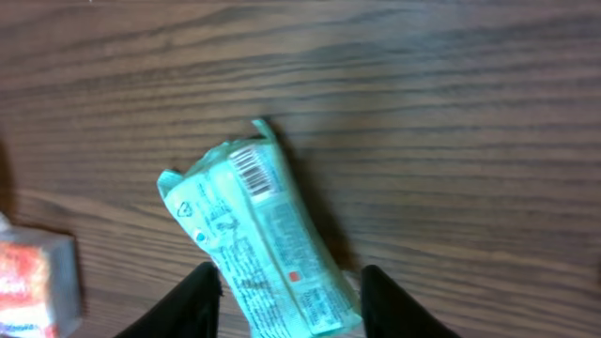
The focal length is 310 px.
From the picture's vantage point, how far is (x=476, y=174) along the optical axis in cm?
15.6

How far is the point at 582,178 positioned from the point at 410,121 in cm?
8.7

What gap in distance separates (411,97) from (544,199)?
0.085 m

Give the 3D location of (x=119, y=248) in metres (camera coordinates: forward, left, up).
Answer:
(0.210, 0.123, -0.056)

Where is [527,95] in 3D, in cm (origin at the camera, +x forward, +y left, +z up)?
(14.3, -10.8, 3.4)

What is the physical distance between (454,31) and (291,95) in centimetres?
8.4

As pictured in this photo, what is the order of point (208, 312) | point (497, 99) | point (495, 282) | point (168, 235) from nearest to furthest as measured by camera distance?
point (208, 312)
point (497, 99)
point (495, 282)
point (168, 235)

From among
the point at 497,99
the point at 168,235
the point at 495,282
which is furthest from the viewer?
the point at 168,235

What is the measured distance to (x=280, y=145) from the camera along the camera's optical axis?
17.0 cm

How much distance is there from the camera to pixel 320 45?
0.154 meters

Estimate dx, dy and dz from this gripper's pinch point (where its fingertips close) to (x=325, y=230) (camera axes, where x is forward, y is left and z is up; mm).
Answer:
(84, -16, -2)

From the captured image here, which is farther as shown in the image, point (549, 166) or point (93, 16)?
point (93, 16)

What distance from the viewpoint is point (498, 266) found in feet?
0.543

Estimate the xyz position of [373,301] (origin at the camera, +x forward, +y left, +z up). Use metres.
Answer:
(0.081, -0.020, -0.036)

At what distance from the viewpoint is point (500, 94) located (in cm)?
14.5

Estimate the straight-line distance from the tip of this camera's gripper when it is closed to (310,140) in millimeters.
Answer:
88

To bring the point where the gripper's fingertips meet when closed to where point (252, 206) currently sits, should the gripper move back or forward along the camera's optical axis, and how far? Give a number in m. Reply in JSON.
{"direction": "forward", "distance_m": 0.048}

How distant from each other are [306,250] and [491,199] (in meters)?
0.100

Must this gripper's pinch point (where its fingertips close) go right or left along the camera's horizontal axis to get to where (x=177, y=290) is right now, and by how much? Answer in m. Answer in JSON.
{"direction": "left", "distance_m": 0.029}

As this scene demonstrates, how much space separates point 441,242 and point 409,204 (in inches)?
1.13

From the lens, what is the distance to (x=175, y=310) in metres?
0.064

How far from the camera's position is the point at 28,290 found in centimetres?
19.6

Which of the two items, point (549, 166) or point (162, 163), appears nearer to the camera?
point (549, 166)

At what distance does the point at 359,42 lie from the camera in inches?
5.91

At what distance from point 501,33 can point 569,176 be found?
0.077 metres

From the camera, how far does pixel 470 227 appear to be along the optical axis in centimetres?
16.3

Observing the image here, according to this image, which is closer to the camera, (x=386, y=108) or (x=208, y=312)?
(x=208, y=312)
